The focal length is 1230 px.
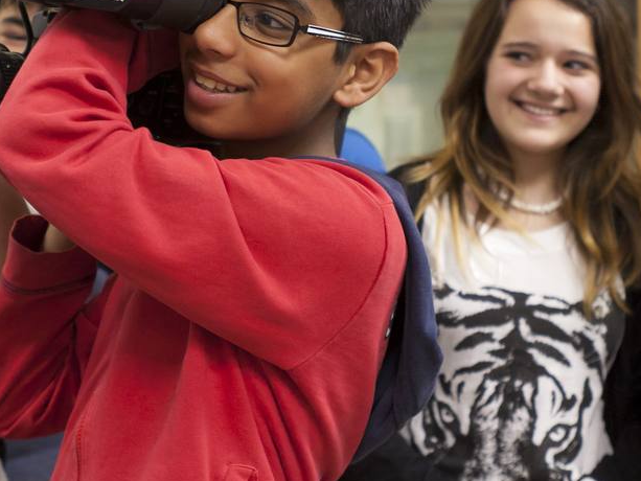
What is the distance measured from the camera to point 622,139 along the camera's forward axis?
5.68ft

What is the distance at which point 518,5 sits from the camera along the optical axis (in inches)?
68.7

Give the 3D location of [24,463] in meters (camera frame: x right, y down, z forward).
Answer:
(-0.42, 0.31, 1.72)

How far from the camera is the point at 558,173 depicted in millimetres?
1753

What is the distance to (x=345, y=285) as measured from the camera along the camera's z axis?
101 centimetres

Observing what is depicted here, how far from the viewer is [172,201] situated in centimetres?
94

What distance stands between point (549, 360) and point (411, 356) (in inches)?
20.5

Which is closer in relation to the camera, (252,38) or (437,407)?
(252,38)

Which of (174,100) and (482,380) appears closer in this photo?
(174,100)

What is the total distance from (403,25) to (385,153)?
169 inches

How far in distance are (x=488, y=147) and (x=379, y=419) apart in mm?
699

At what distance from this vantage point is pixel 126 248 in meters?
0.94

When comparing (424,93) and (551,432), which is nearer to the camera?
(551,432)

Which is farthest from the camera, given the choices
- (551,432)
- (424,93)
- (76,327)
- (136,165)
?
(424,93)

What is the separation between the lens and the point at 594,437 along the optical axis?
1638mm

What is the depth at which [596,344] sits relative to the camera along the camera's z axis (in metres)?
1.62

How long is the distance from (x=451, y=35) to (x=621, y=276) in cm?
413

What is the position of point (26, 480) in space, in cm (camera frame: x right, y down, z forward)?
(-41, 33, 169)

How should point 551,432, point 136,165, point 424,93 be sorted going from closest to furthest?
1. point 136,165
2. point 551,432
3. point 424,93

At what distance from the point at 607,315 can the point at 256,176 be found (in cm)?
79

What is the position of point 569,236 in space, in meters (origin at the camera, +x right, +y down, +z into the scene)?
(0.34, -0.01, 1.69)

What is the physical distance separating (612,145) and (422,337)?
73cm

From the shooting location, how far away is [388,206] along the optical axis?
1.06m
